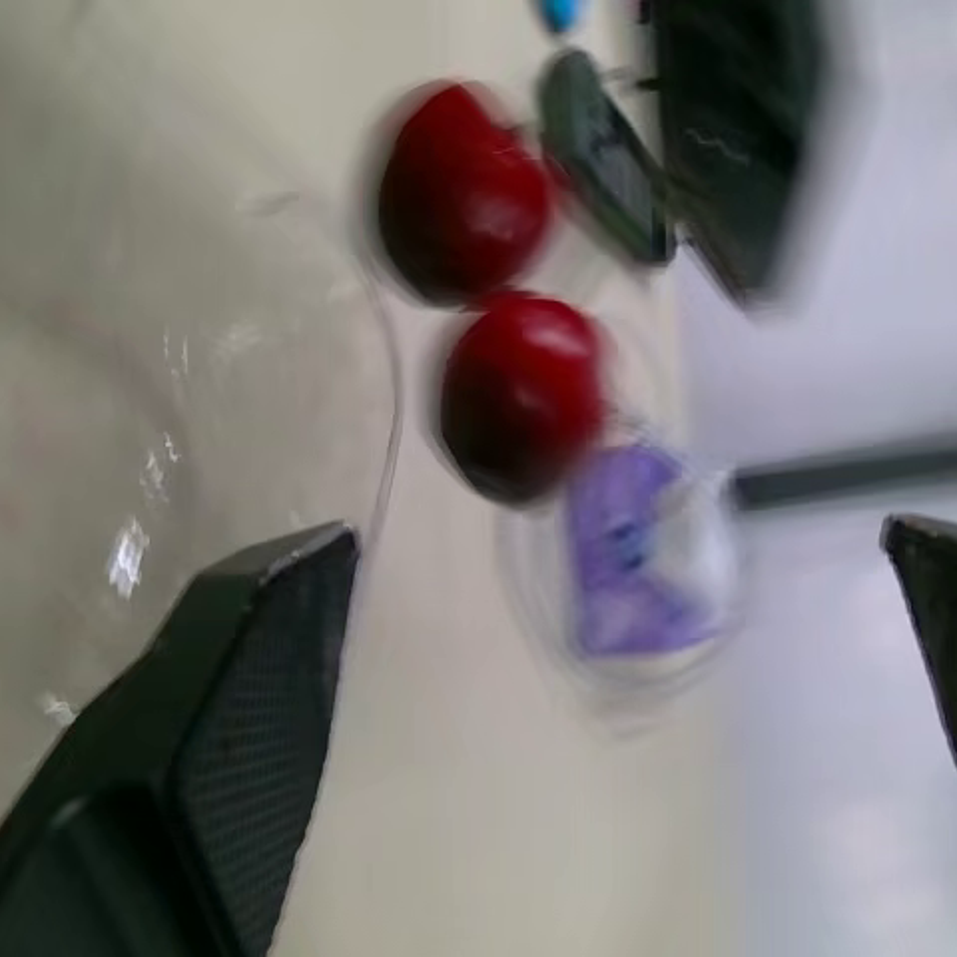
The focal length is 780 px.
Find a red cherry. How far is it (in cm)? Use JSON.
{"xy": [521, 399], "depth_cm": 9.8}
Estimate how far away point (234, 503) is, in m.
0.24
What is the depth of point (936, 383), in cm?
79.6
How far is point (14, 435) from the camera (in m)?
0.18
